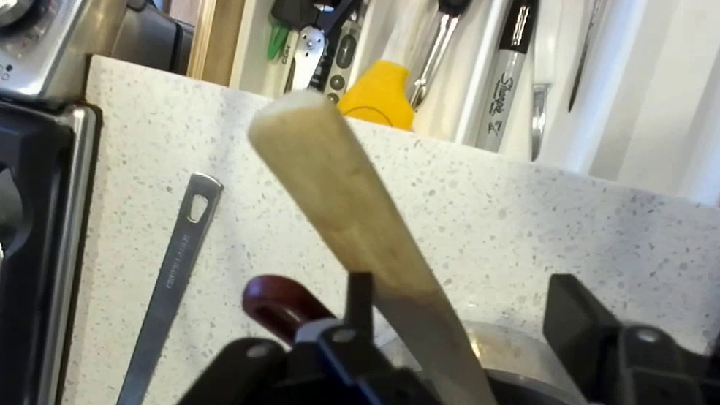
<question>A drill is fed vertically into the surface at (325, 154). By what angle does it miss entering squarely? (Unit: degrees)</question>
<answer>Approximately 36 degrees.</answer>
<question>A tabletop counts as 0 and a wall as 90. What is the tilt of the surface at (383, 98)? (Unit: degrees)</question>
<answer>Approximately 7 degrees.</answer>
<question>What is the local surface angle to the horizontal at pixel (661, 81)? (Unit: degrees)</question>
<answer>Approximately 3 degrees.</answer>
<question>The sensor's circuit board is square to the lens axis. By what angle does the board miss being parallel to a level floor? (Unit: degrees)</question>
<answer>Approximately 12 degrees.</answer>
